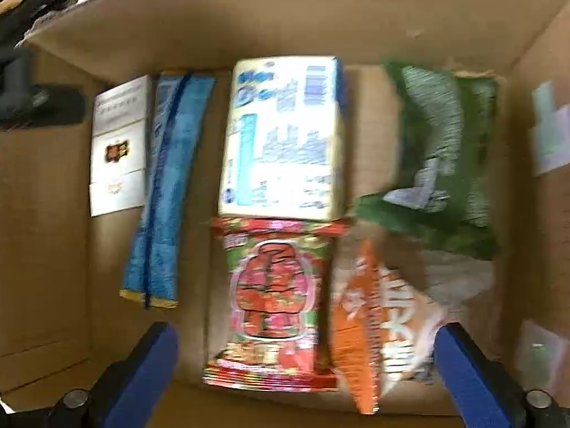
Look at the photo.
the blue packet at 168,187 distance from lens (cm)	22.6
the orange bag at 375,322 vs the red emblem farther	red emblem
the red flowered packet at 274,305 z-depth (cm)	20.8
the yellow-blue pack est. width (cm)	6.8
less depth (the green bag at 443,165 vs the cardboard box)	green bag
